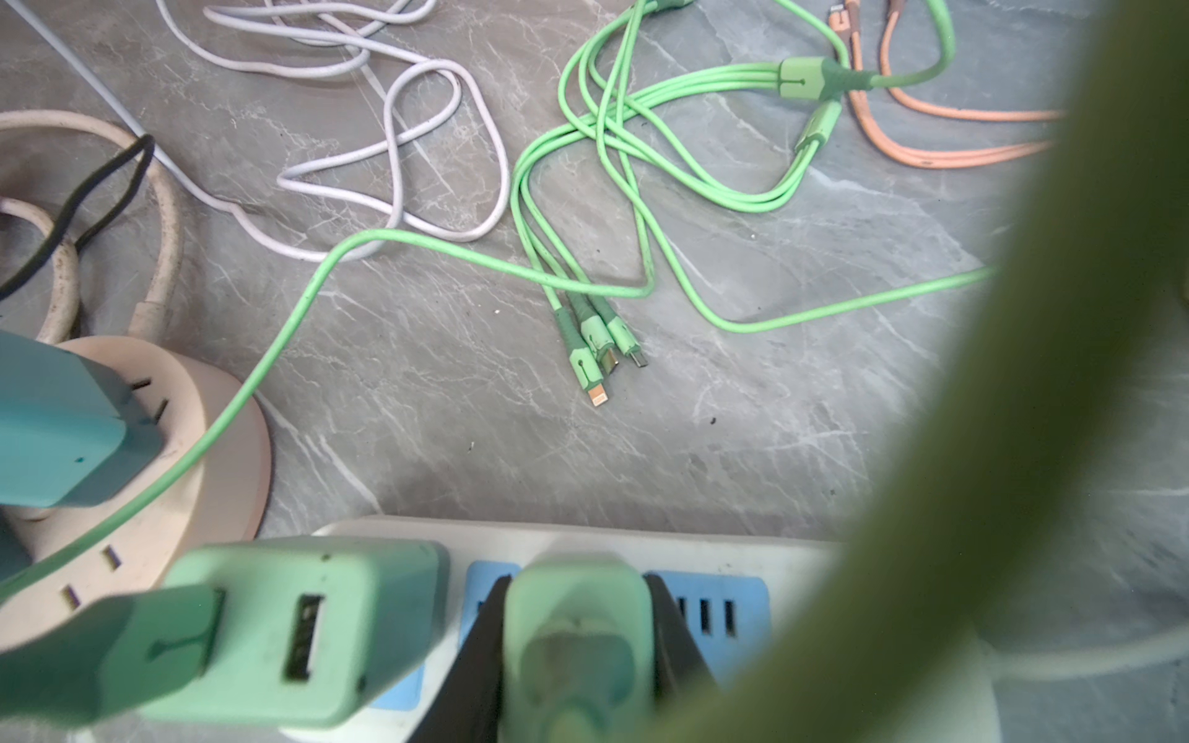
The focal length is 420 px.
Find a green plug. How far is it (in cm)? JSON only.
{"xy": [584, 364], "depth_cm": 15.8}
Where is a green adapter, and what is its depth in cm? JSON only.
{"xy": [332, 605], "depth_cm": 7.6}
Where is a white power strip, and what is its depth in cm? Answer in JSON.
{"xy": [951, 713], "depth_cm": 10.2}
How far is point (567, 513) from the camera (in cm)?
14.8
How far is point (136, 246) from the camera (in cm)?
19.5
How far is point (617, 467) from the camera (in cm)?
15.2
